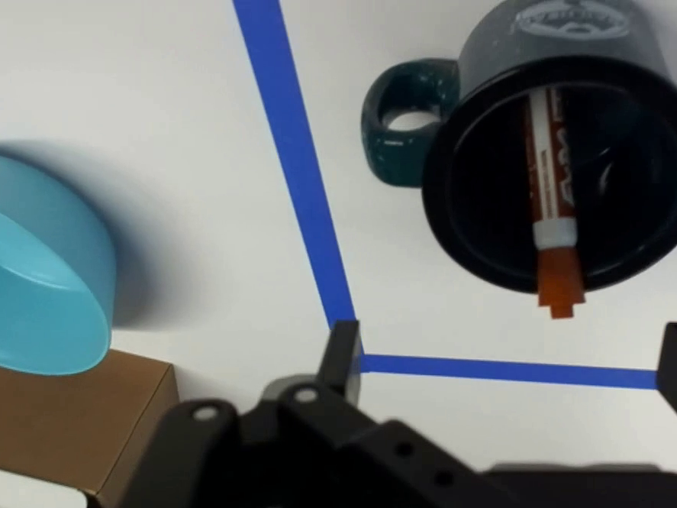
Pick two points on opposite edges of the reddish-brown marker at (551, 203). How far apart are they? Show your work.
True size: about 1.7 cm
Edge pixels: (531, 205), (573, 201)
Size in the image = sqrt((573 - 531)^2 + (205 - 201)^2) = 42 px
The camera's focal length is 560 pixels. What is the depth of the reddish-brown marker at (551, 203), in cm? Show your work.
Distance from the camera = focal length * true size / size in the image = 560 * 1.7 / 42 = 22.7 cm
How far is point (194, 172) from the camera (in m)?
0.34
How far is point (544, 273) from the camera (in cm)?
22.4
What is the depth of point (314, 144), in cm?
31.7
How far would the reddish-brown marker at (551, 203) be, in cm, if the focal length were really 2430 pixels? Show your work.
Distance from the camera = focal length * true size / size in the image = 2430 * 1.7 / 42 = 98.4 cm
